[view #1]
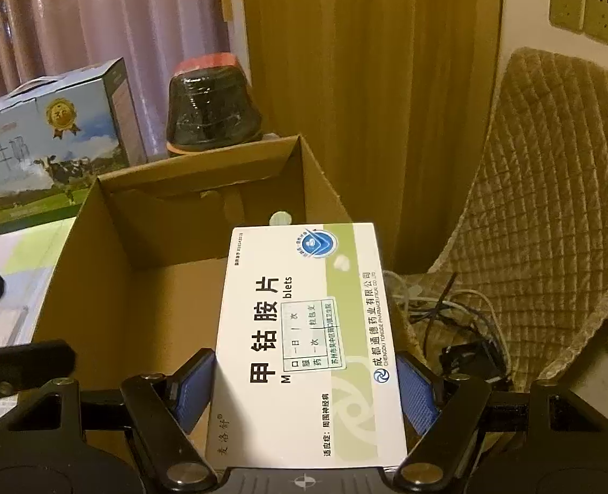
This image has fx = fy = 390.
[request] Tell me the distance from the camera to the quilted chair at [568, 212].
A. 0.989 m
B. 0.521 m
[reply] B
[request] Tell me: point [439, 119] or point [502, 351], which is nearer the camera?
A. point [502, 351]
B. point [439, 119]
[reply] A
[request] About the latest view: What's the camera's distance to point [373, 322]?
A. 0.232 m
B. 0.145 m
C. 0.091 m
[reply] B
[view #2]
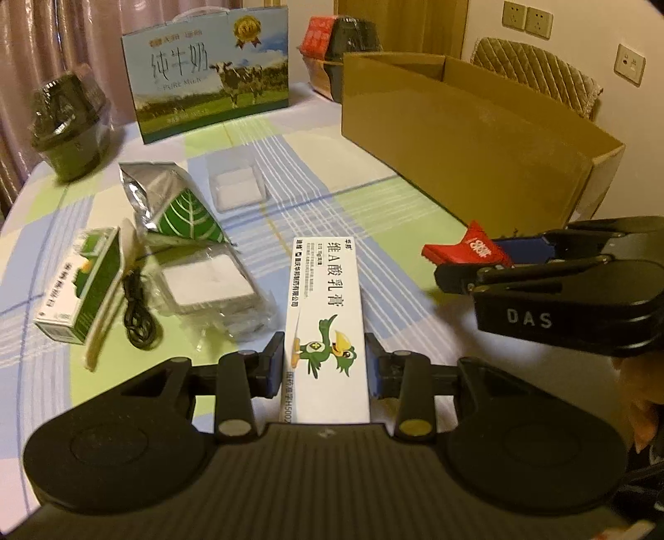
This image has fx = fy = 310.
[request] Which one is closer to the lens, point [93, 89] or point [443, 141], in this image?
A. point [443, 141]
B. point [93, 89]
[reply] A
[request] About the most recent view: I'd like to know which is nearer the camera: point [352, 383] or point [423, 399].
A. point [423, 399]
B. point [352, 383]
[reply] A
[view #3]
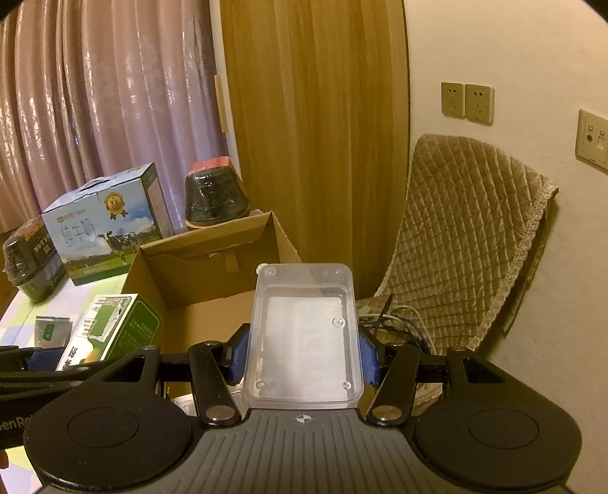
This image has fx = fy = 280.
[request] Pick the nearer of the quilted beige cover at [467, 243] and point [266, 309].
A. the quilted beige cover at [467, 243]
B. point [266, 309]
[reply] B
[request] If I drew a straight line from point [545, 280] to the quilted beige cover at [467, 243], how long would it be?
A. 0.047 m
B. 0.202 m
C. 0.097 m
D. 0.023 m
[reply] B
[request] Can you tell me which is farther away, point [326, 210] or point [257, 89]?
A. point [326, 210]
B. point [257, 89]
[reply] A
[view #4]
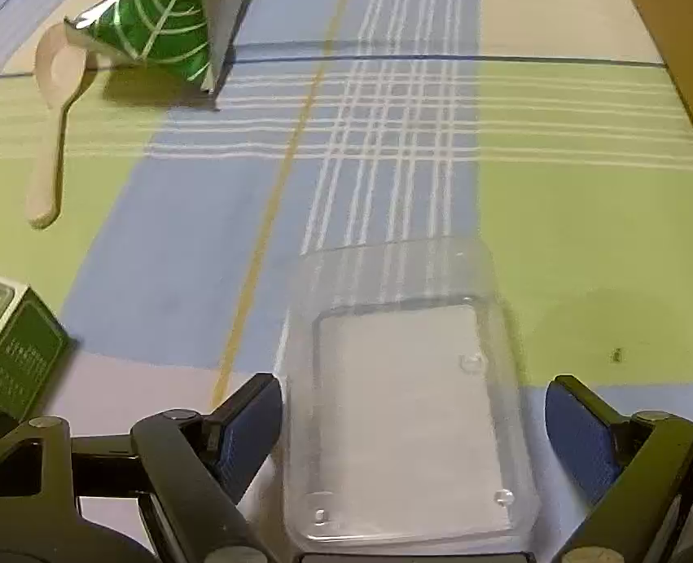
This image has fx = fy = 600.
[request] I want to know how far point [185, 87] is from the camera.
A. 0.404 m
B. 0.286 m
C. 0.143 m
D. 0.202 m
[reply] B
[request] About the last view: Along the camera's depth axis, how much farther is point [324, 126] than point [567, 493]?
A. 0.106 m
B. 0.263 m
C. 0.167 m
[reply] A
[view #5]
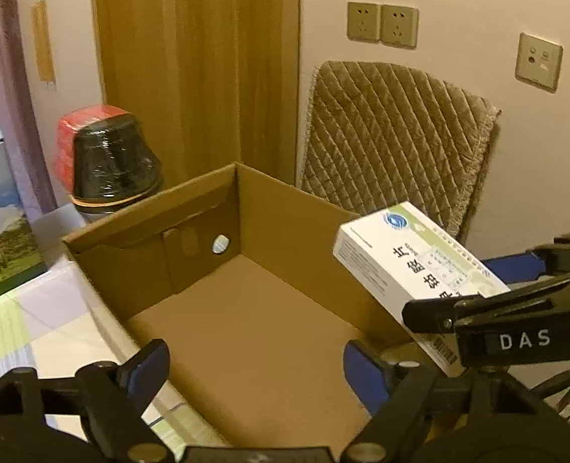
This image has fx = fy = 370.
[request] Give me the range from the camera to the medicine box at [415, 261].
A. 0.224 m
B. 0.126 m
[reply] A
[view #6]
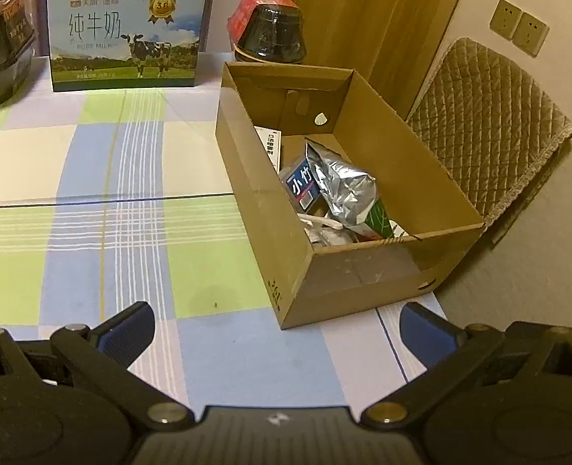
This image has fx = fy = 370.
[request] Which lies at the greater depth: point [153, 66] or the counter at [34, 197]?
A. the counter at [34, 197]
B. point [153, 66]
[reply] B
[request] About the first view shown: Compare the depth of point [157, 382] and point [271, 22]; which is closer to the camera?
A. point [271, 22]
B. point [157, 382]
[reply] B
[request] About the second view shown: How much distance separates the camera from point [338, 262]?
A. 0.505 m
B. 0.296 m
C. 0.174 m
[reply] C
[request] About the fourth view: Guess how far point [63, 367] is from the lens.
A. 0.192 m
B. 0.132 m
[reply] A
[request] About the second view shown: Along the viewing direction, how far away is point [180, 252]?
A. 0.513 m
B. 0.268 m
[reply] B
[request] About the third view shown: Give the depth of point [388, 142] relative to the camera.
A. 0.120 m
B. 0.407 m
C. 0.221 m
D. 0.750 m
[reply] D
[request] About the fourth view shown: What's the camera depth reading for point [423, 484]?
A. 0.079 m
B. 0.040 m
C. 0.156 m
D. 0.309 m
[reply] C
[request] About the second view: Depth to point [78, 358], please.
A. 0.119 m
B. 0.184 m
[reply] B
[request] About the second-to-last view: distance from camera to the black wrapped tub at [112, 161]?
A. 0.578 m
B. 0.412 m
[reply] B
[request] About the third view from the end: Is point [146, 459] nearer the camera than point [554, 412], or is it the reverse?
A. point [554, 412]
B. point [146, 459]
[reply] B
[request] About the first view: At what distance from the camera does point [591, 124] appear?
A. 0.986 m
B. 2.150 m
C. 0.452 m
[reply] C
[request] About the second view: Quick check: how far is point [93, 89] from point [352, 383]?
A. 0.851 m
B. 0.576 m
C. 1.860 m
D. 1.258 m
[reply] B
